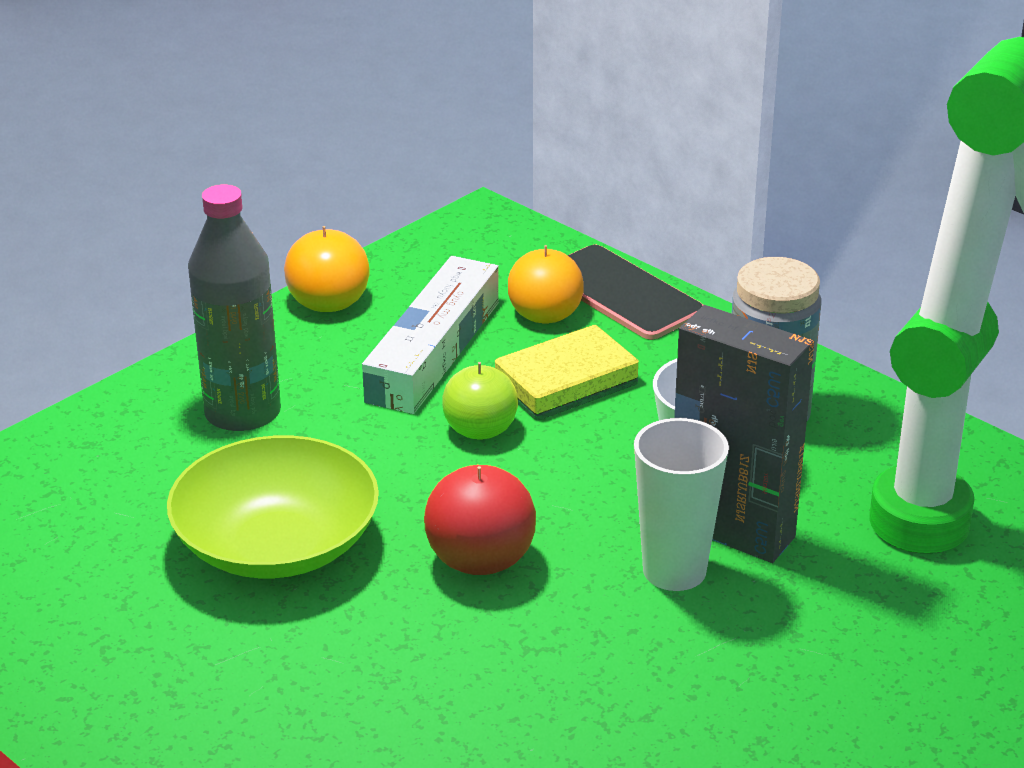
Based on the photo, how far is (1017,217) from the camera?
3751 millimetres

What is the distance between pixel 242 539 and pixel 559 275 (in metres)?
0.388

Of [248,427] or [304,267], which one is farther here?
[304,267]

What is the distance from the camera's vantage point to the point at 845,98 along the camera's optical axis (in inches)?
163.59

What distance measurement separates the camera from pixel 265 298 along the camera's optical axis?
1.596 meters

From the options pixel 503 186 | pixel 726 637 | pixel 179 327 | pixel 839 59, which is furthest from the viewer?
pixel 839 59

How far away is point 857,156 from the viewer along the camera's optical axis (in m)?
3.949

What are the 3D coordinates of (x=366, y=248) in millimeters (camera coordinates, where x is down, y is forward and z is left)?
(-126, 1885, 135)

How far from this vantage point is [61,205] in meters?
3.804

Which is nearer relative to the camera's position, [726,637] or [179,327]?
[726,637]

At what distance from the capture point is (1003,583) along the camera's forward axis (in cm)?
148.6

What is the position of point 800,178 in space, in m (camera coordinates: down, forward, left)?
(-0.394, 3.877, -0.553)

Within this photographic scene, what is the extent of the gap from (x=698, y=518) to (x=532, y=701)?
0.583 ft

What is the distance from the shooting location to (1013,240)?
3.682 metres

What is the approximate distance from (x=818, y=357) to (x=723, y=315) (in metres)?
0.298

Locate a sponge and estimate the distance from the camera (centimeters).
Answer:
[568, 371], 167.1 centimeters

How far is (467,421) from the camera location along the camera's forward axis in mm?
1605

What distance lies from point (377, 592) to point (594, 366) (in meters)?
0.307

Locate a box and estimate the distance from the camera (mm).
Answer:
[430, 335], 1689 mm
